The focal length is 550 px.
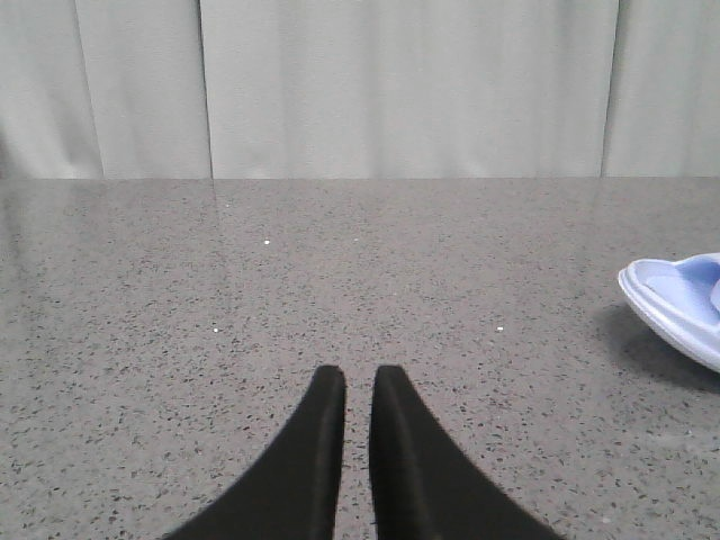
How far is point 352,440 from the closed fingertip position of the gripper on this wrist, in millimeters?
134

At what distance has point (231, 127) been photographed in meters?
0.61

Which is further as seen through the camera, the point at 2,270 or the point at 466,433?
the point at 2,270

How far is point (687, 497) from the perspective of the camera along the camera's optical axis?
0.21 m

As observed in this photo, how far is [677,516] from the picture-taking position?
20.4cm

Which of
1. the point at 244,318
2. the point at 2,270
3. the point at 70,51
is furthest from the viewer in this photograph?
the point at 70,51

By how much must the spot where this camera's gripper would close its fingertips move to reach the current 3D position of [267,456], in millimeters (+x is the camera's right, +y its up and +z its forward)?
(-13, 4, -38)

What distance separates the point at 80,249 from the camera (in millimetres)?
436

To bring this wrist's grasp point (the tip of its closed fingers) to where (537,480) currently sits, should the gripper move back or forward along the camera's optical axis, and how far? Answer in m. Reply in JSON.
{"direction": "forward", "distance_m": 0.103}

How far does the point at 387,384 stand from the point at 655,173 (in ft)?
2.10

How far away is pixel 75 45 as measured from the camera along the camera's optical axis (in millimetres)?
574

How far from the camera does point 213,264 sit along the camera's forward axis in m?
0.41

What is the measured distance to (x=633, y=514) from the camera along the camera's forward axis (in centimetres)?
20.5

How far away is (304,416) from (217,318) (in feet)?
0.85

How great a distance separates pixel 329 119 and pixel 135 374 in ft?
1.28

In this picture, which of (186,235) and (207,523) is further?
(186,235)

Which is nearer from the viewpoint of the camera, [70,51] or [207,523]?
[207,523]

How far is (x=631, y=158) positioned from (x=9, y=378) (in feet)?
2.03

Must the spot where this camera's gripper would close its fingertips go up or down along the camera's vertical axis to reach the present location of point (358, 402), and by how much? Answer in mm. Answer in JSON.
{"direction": "down", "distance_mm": 40}

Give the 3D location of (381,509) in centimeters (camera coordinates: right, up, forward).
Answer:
(0.4, -4.4, 9.4)

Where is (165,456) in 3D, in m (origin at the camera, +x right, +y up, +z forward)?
(-0.080, -0.086, 0.231)

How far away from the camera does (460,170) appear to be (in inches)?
25.02

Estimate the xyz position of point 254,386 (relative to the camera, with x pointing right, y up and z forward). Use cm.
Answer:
(-5.2, -6.8, 27.4)

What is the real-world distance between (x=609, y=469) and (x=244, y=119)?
495 mm

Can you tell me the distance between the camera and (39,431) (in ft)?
0.81

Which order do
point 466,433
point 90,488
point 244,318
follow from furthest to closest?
point 244,318
point 466,433
point 90,488

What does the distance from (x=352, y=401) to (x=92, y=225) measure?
0.33 m
